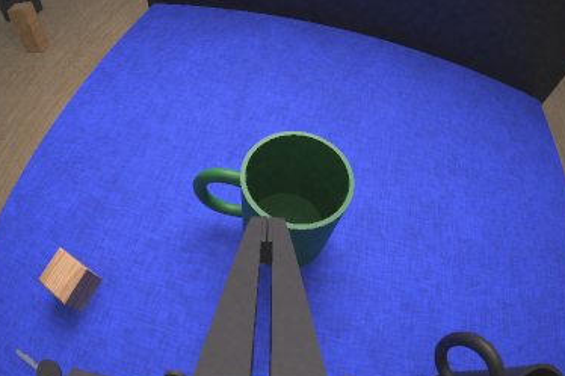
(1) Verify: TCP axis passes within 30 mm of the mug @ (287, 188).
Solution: Yep
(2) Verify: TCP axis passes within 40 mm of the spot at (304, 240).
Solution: Yep
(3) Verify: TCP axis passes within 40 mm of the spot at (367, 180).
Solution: Nope
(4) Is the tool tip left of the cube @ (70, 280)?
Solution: Nope
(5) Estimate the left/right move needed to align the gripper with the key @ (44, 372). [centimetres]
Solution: 18 cm to the left
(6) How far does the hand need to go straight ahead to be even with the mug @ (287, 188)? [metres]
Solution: 0.10 m
